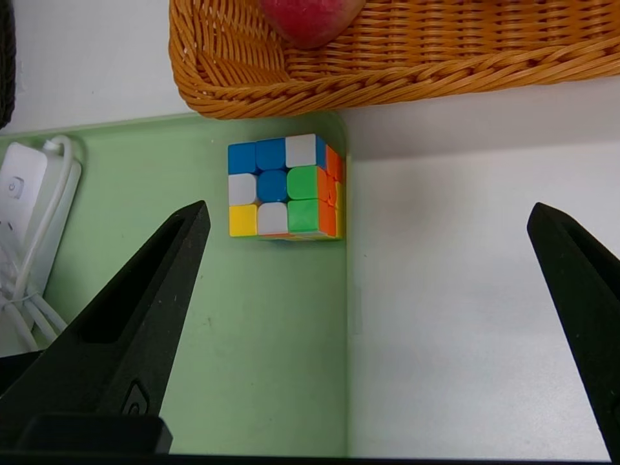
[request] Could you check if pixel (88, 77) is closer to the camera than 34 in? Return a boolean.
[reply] true
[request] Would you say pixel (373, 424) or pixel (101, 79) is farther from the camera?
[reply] pixel (101, 79)
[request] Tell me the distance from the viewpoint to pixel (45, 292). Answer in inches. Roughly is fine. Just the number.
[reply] 14
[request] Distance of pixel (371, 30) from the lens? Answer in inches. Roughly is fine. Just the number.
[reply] 11
